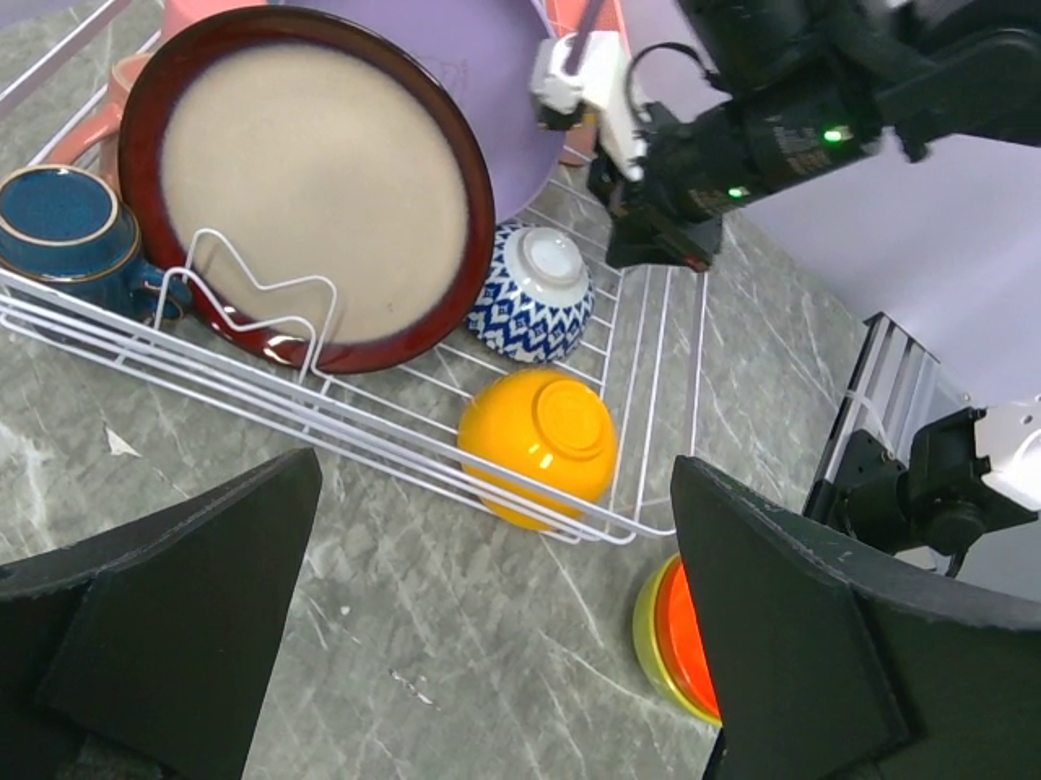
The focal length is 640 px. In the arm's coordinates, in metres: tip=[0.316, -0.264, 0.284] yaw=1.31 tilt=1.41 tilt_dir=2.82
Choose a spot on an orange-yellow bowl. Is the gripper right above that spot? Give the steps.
Orange-yellow bowl: at (537, 442)
Going straight down, the gripper lands at: (330, 634)
Error right in the image: about 0.095 m
Error up in the image: about 0.107 m
Image right, in the arm's axes = (cos(yaw), sin(yaw)) = (cos(1.31), sin(1.31)) = (0.258, 0.966)
Image up, in the arm's axes = (-sin(yaw), cos(yaw)) = (-0.966, 0.258)
Move = error right * image right + error up * image up = 0.095 * (0.258, 0.966) + 0.107 * (-0.966, 0.258) = (-0.079, 0.119) m
Target = tip + move = (0.316, -0.264) + (-0.079, 0.119) = (0.237, -0.145) m
Distance to move = sqrt((-0.079)^2 + 0.119^2) = 0.143 m
Lined up (within 0.02 m)? 0.143 >= 0.02, so no
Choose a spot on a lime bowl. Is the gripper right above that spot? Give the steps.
Lime bowl: at (648, 626)
Going straight down, the gripper lands at: (330, 634)
Error right in the image: about 0.183 m
Error up in the image: about 0.012 m
Image right, in the arm's axes = (cos(yaw), sin(yaw)) = (cos(1.31), sin(1.31)) = (0.258, 0.966)
Image up, in the arm's axes = (-sin(yaw), cos(yaw)) = (-0.966, 0.258)
Move = error right * image right + error up * image up = 0.183 * (0.258, 0.966) + 0.012 * (-0.966, 0.258) = (0.036, 0.180) m
Target = tip + move = (0.316, -0.264) + (0.036, 0.180) = (0.352, -0.084) m
Distance to move = sqrt(0.036^2 + 0.180^2) = 0.184 m
Lined up (within 0.02 m)? 0.184 >= 0.02, so no
